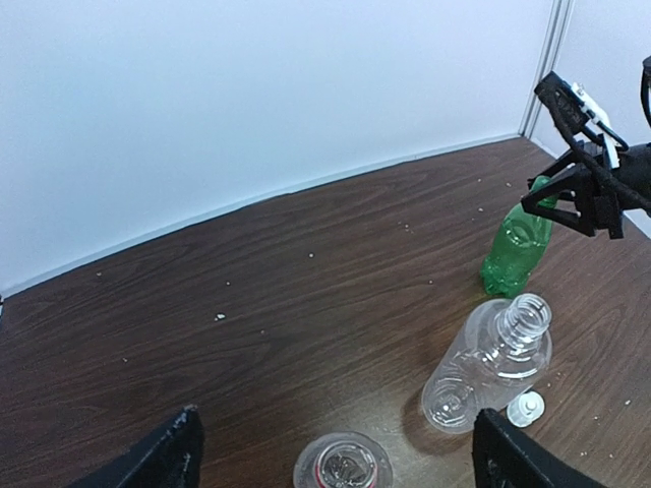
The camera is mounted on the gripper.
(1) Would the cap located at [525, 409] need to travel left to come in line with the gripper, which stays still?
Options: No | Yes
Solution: Yes
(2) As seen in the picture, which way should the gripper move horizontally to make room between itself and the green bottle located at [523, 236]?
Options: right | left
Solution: left
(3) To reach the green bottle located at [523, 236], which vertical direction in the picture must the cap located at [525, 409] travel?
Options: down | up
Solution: up
